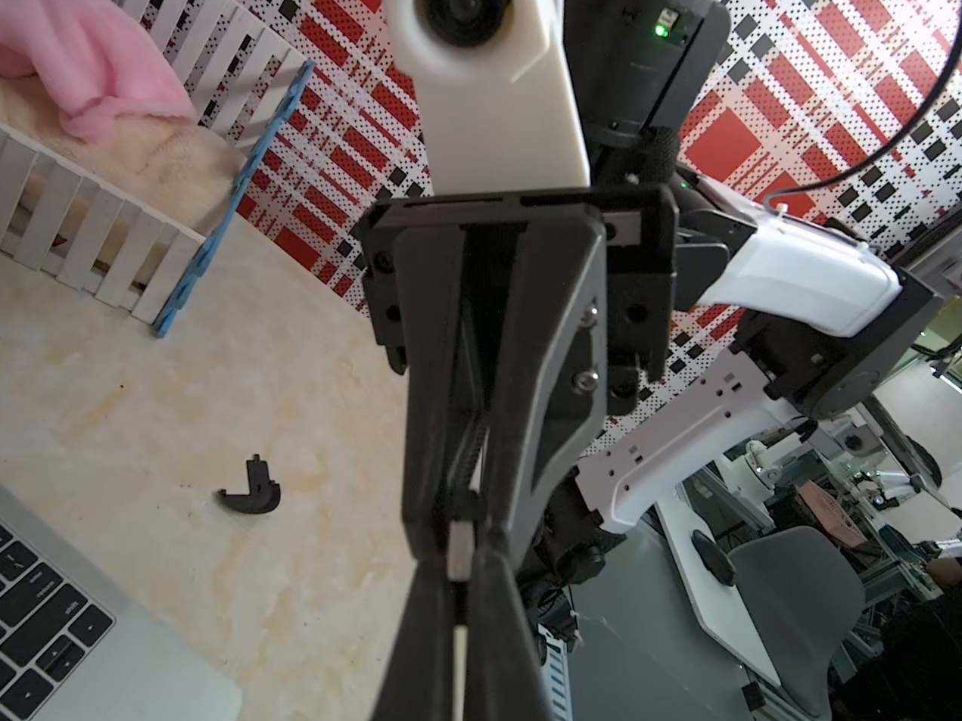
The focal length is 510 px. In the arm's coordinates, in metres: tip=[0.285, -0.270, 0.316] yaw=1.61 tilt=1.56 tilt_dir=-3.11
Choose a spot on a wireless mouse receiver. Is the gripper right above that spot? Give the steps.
Wireless mouse receiver: at (458, 550)
Spot straight below the gripper: (455, 590)
Gap right in the image: about -0.005 m
Gap up in the image: about 0.001 m
Image right, in the arm's axes = (cos(yaw), sin(yaw)) = (cos(1.61), sin(1.61)) = (-0.039, 0.999)
Image up, in the arm's axes = (-sin(yaw), cos(yaw)) = (-0.999, -0.039)
Move = gap right * image right + gap up * image up = -0.005 * (-0.039, 0.999) + 0.001 * (-0.999, -0.039) = (-0.001, -0.005) m
Goal = tip + move = (0.285, -0.270) + (-0.001, -0.005) = (0.284, -0.275) m
Length of the move = sqrt((-0.001)^2 + (-0.005)^2) = 0.005 m
Lined up (within 0.02 m)? 0.005 < 0.02, so yes
